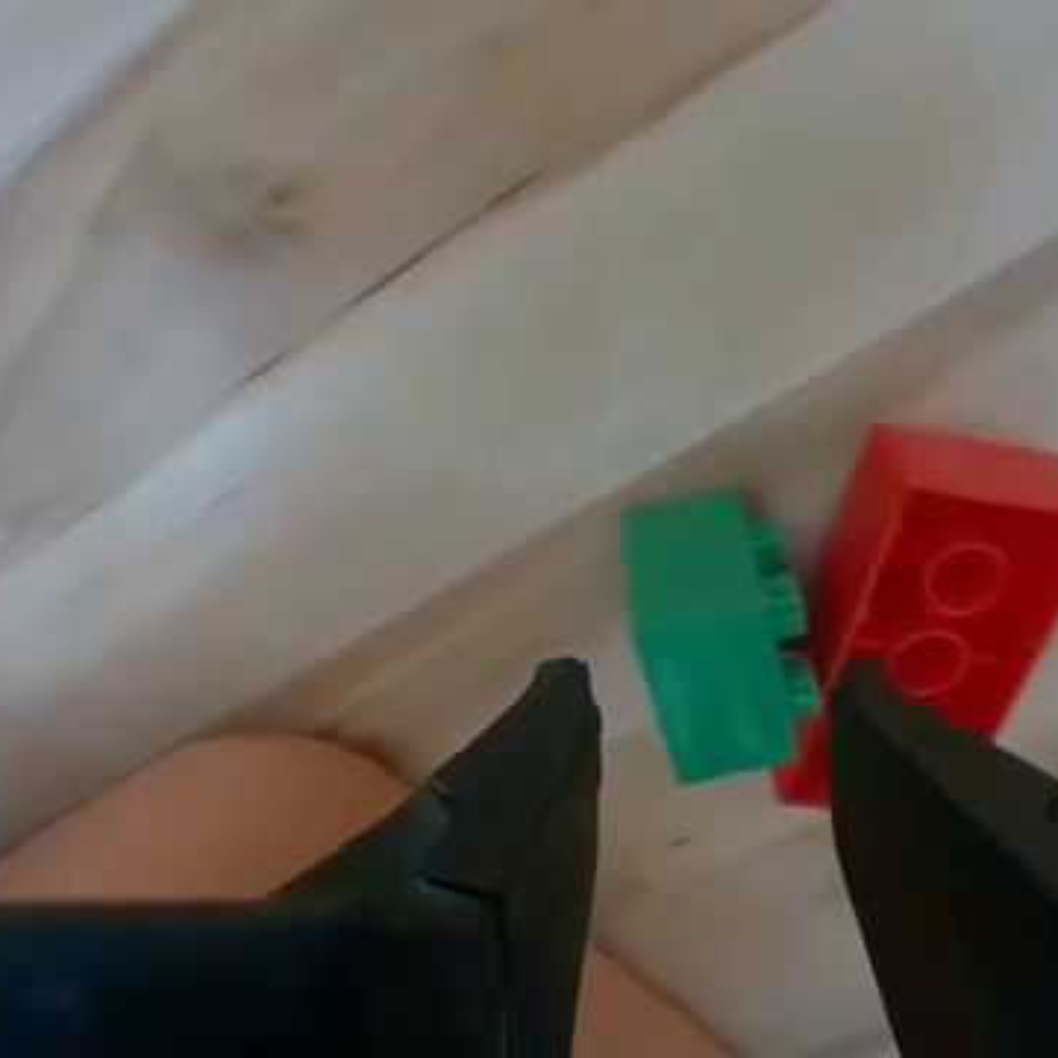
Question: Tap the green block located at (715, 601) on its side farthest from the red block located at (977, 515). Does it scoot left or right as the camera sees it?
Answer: right

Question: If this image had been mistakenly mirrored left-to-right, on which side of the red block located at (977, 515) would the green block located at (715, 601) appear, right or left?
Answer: right

